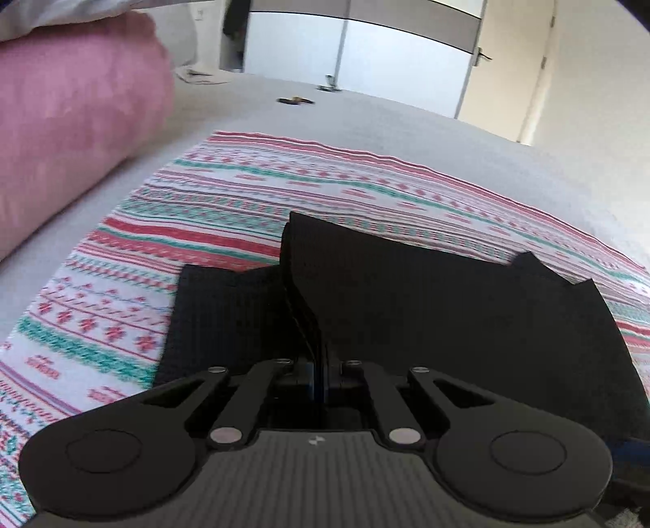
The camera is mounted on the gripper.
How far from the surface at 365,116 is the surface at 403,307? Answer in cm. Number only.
71
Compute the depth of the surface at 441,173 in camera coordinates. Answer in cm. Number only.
48
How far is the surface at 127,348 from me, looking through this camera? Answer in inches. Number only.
7
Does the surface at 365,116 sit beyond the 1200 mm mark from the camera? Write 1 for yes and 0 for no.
0
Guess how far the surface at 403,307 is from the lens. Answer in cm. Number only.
19
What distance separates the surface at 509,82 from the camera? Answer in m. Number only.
1.59
